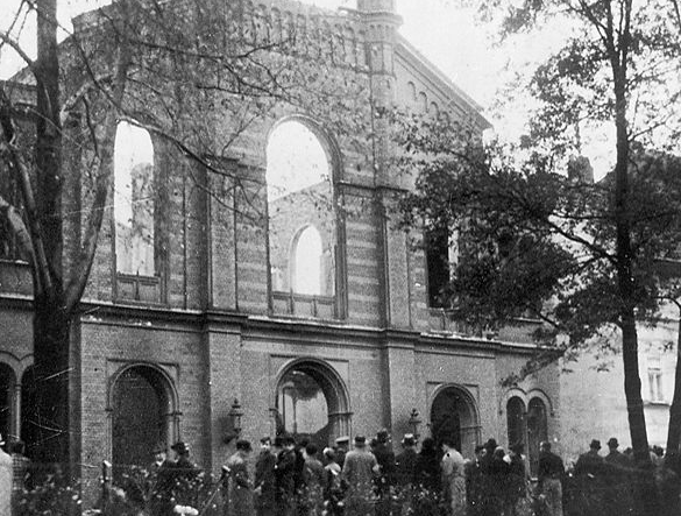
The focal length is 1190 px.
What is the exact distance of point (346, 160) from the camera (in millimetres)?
29312

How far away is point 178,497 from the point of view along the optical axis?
16326 millimetres

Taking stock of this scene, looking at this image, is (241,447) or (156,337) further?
(156,337)

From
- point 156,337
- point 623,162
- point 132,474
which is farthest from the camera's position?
point 156,337

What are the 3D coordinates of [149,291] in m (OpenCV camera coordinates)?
(-4.32, 0.76, 26.76)

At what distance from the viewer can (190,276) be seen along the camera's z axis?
27.3 meters

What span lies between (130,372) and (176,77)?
10.9 m

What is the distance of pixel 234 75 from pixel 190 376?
11.8 meters

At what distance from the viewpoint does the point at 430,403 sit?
30092mm

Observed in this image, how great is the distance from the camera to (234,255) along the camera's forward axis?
27718mm

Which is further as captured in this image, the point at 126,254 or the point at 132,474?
the point at 126,254

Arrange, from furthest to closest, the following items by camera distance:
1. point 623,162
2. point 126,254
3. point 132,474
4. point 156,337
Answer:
point 126,254
point 156,337
point 623,162
point 132,474

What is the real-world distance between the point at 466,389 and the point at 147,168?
1402cm

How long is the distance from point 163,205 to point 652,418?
17432 millimetres

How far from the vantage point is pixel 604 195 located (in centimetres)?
1916

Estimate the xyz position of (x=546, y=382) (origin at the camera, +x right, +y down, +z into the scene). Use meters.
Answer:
(5.39, 3.26, 31.02)

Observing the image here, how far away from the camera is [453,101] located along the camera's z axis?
29527 millimetres

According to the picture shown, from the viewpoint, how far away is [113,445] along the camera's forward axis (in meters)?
27.8

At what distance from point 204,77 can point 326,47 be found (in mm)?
10556

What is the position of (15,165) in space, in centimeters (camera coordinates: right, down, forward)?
(-425, -120, 1549)

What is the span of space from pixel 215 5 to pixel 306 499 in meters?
7.28

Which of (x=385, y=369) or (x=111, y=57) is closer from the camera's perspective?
(x=111, y=57)

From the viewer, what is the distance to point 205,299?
27254 mm
